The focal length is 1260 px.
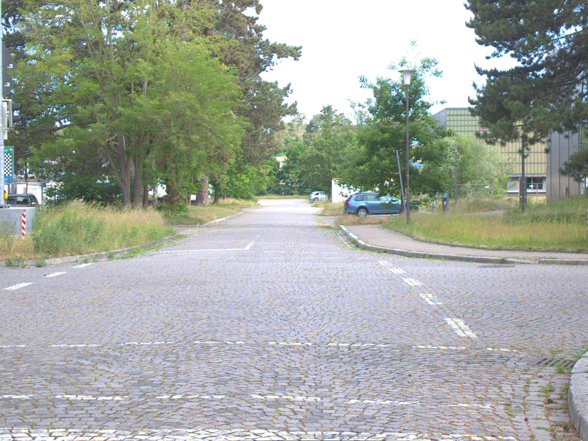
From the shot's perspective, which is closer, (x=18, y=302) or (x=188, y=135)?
(x=18, y=302)

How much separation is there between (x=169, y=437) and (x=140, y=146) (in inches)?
2056

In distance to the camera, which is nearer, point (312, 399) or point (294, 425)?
point (294, 425)

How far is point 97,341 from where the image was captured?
1264 cm

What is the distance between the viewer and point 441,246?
32.7m

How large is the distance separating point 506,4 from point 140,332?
35.3m

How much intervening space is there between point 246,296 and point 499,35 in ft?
91.6

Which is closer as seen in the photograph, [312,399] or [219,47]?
[312,399]

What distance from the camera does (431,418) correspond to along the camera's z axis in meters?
8.70

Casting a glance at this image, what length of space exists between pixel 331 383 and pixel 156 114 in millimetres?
47310

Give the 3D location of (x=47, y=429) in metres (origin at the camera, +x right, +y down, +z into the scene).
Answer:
(-1.60, 1.35, 8.20)

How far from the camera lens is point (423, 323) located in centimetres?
1409

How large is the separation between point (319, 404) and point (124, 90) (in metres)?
51.8

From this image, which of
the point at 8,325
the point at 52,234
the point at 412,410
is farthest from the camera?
the point at 52,234

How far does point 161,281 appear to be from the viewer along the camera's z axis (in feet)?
67.8

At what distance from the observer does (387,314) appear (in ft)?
49.5

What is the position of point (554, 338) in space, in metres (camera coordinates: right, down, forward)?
(2.76, 1.24, 13.34)

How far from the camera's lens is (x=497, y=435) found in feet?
26.8

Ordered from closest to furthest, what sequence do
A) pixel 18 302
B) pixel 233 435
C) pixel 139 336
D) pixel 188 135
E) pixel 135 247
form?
pixel 233 435, pixel 139 336, pixel 18 302, pixel 135 247, pixel 188 135

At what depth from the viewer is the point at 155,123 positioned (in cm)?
5689

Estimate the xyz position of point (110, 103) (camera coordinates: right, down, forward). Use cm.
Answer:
(-873, -555, 5994)

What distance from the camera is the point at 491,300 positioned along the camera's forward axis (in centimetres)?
1686

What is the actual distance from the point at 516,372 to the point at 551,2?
104ft
